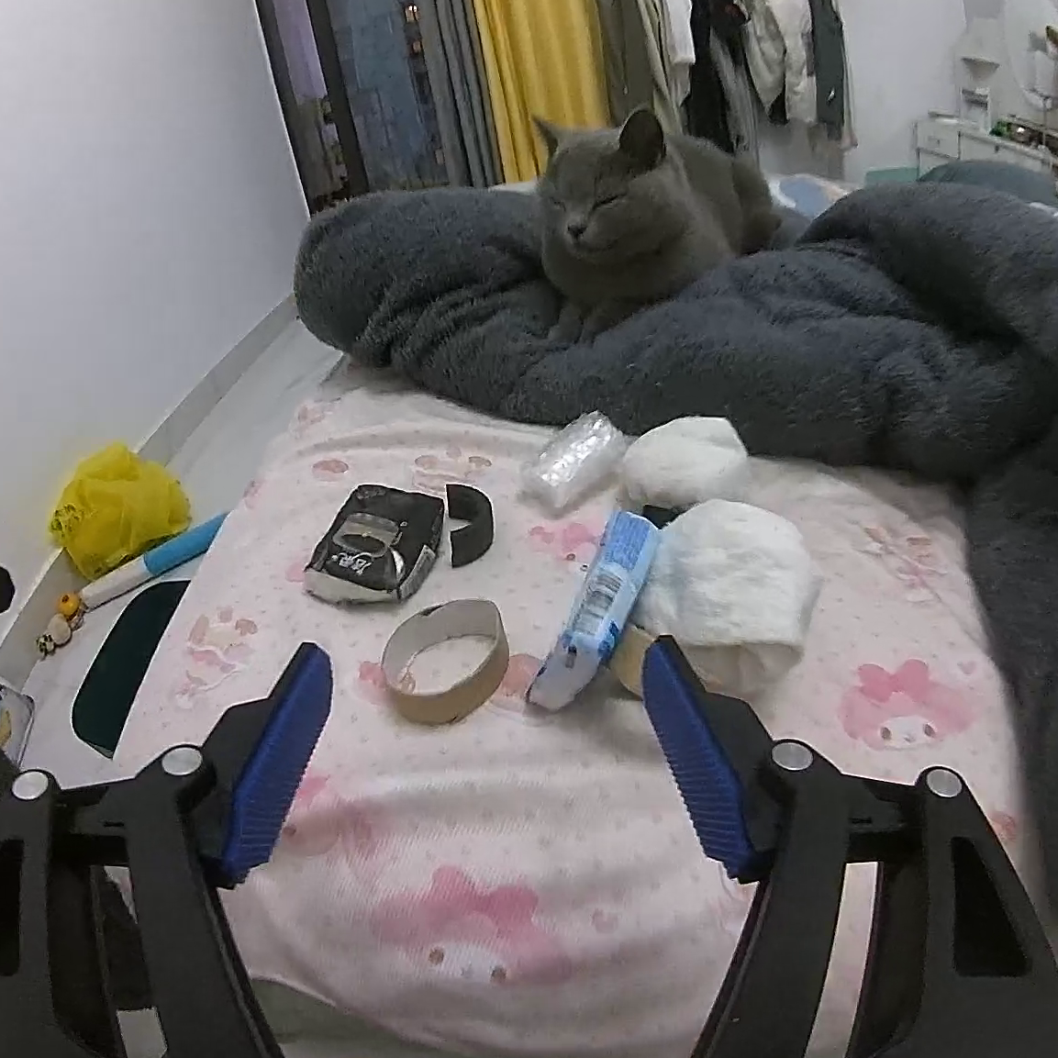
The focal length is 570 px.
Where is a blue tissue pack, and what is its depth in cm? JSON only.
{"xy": [627, 547], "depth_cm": 20.8}
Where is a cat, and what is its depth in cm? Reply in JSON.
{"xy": [642, 207], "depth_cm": 31.8}
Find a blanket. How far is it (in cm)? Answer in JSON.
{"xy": [938, 332], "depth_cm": 26.0}
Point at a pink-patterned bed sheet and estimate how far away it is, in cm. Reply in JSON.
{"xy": [499, 883], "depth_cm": 16.2}
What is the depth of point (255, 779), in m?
0.072
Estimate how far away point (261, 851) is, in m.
0.067
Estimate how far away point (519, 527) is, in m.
0.309
